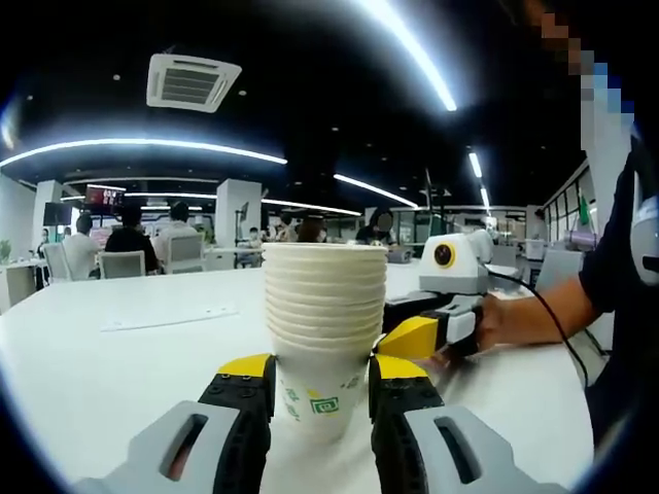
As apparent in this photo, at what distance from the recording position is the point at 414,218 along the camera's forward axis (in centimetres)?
518.0

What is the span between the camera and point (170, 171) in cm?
410.9

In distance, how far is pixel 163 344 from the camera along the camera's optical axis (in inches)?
9.17

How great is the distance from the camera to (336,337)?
10.0 cm

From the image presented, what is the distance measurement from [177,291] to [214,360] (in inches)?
16.31

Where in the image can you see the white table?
(113, 360)

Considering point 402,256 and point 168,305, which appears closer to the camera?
point 168,305

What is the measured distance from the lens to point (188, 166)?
4040 millimetres

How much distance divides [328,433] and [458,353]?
16.6cm

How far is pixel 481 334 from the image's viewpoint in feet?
0.608

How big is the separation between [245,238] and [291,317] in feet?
15.106

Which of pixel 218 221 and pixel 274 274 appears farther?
pixel 218 221

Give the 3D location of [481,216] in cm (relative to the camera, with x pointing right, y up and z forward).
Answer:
(433.0, 117.2, 491.8)

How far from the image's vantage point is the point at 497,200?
472.0cm

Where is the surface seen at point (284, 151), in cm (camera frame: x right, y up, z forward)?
(-79.4, 202.7, 375.5)

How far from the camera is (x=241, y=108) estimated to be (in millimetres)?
2239

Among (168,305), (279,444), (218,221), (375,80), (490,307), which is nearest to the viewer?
(279,444)

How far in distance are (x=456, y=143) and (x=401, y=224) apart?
105.79 inches
